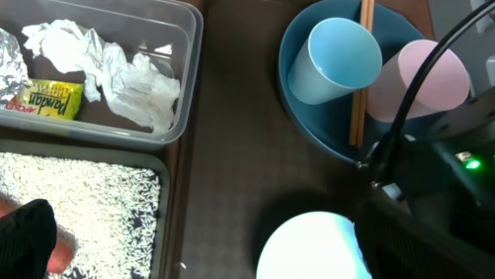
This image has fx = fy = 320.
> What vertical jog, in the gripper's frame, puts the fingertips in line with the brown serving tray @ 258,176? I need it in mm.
The up/down offset of the brown serving tray @ 258,176 from the tool axis, in the tool frame, is 154 millimeters down.
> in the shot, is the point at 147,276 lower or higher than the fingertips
The point at 147,276 is lower in the shot.
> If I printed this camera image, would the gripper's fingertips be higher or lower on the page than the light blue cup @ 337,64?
The gripper's fingertips are lower in the camera image.
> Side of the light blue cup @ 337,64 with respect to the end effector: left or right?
I'm going with right.
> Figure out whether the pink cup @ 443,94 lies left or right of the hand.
I'm going with right.
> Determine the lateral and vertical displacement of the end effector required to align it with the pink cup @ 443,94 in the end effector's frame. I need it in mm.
In the tool frame, pointing the fingers straight at the pink cup @ 443,94 calls for a shift of 238 millimeters to the right and 61 millimeters down.
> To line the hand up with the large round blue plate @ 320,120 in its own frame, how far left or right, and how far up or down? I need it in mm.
It's 137 millimeters to the right and 112 millimeters down in the gripper's frame.
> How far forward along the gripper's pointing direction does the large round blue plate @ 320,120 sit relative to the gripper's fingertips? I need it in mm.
It's 256 millimeters.
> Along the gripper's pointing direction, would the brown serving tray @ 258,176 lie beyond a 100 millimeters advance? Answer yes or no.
Yes.
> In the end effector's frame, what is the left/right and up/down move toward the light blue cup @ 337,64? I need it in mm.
The alignment correction needed for the light blue cup @ 337,64 in the gripper's frame is 150 millimeters to the right and 48 millimeters down.
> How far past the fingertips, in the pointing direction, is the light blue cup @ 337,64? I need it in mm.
About 268 millimeters, forward only.
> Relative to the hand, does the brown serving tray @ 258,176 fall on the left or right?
Hmm, right.
